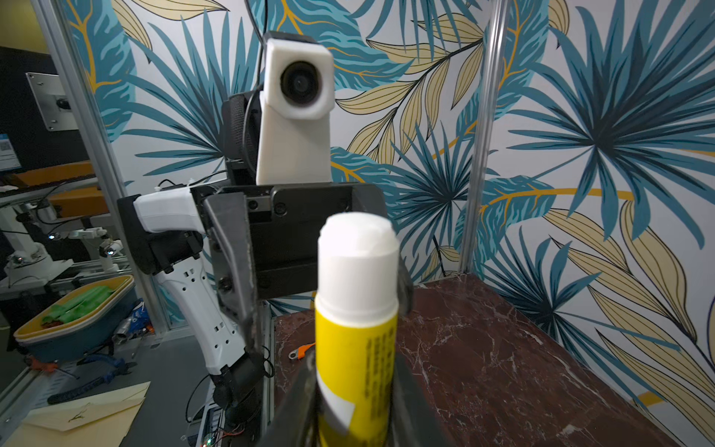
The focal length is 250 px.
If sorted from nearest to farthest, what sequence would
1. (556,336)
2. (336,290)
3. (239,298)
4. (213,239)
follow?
(336,290) → (239,298) → (213,239) → (556,336)

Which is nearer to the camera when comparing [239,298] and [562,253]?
[239,298]

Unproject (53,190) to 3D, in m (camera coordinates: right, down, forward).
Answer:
(-0.760, -0.068, 0.638)

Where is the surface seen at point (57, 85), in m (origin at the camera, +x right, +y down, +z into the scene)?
(-0.687, -0.293, 0.586)

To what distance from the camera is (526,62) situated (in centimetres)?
64.7

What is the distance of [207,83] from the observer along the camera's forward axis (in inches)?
22.62

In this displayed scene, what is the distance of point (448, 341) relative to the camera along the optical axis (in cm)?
66.3

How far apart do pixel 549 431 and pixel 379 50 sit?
0.852 m

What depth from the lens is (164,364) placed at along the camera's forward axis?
63.1 centimetres

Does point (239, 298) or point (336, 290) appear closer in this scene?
point (336, 290)

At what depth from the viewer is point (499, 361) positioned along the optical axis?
1.991ft

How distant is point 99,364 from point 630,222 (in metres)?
1.240

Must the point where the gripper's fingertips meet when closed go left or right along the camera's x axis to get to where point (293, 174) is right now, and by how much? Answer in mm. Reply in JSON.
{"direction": "left", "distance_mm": 41}

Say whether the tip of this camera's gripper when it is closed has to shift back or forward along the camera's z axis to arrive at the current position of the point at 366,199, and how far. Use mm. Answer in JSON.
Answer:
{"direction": "forward", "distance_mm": 59}

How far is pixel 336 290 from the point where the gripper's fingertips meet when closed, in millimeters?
44

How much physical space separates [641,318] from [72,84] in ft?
3.994

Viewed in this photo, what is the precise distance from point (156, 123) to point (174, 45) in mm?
161

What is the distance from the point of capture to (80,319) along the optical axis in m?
0.615

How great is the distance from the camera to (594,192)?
0.550 m

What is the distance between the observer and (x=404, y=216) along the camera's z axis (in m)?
0.843

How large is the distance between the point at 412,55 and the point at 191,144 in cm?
60.0

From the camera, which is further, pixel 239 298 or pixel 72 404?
pixel 72 404

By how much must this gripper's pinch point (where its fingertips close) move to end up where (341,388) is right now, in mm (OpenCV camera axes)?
(-3, -6, -24)

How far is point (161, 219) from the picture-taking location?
35.1 centimetres

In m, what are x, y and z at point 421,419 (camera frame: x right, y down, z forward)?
(0.016, 0.044, 0.059)

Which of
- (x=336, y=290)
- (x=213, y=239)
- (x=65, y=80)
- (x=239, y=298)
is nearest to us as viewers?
(x=336, y=290)

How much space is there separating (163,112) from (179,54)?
12.4 cm
